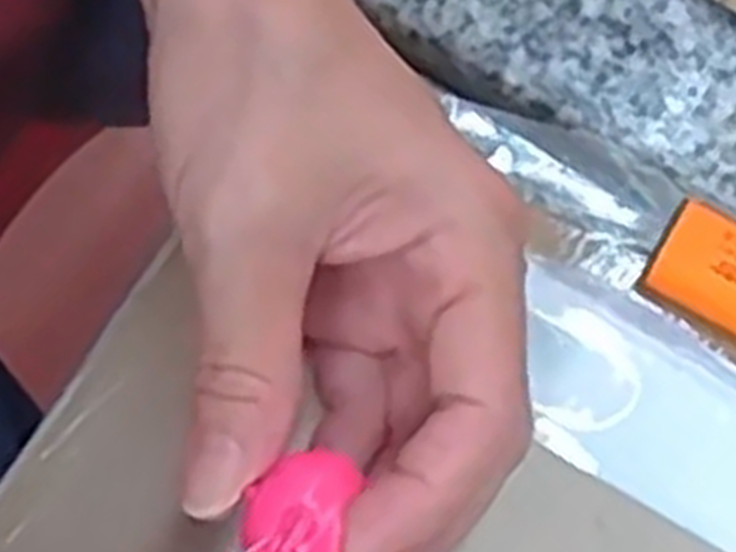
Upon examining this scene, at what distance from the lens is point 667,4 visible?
1.062ft

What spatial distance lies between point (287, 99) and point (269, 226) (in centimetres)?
2.4

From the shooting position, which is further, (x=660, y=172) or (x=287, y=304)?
(x=660, y=172)

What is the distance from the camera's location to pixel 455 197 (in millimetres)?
259

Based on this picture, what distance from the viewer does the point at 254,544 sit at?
0.250 meters

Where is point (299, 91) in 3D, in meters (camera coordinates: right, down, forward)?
(-0.013, -0.034, 0.255)

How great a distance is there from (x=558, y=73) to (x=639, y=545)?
111mm

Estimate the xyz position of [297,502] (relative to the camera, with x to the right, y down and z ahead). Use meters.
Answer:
(-0.012, 0.041, 0.250)

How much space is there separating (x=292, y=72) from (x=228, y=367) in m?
0.056

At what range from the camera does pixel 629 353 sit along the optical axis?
1.015 ft

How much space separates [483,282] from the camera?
25.7cm

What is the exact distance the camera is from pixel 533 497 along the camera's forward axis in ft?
0.996

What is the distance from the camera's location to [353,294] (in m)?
0.289

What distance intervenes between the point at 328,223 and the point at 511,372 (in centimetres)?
4.5

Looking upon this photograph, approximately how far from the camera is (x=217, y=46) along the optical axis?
25.8cm

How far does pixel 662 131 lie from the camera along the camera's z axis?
318 millimetres

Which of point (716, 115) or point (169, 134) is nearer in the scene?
point (169, 134)

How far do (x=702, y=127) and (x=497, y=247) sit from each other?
8.7 centimetres

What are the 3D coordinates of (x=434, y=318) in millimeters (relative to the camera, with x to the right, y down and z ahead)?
(13, 8, 264)

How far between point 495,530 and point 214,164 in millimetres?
108

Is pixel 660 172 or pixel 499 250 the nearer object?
pixel 499 250
